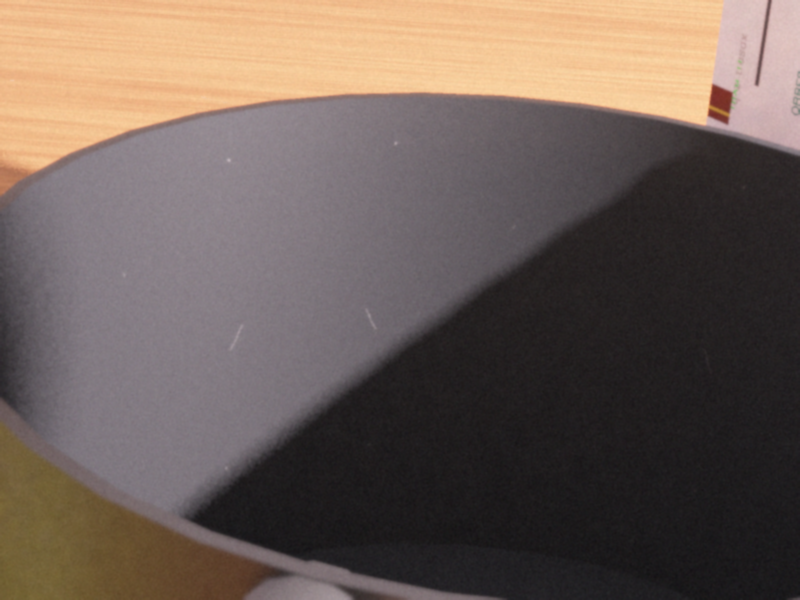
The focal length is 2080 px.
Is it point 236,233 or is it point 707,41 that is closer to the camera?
point 236,233

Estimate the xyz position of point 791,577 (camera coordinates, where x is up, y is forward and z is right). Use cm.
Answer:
(-6.1, 46.0, 8.7)

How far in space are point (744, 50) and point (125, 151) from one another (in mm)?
154

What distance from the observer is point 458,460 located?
1.589 ft

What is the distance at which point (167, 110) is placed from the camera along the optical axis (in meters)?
0.752

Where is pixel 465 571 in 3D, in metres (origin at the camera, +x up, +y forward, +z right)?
(-0.063, 0.483, 0.015)

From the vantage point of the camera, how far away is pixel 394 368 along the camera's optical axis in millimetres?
472

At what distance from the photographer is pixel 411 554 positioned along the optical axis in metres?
0.488

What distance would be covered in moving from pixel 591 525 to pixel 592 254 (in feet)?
0.223

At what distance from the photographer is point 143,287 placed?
1.409 feet

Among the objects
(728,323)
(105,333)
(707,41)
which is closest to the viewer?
(105,333)

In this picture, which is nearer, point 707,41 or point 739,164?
point 739,164

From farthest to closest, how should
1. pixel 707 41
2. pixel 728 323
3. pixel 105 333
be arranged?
pixel 707 41 > pixel 728 323 > pixel 105 333

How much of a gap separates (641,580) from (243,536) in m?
0.093

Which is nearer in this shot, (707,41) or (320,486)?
(320,486)

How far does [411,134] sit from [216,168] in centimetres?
4.5

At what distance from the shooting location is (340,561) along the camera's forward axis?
0.483m

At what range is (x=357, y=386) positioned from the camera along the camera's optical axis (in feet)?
1.548

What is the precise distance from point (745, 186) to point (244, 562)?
19.6cm

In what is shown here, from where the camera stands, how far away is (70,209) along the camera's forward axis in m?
0.402

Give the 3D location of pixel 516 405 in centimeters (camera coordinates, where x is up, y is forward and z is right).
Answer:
(-2.4, 47.8, 2.7)

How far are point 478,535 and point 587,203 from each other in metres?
0.088

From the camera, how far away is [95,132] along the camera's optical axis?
72.7cm
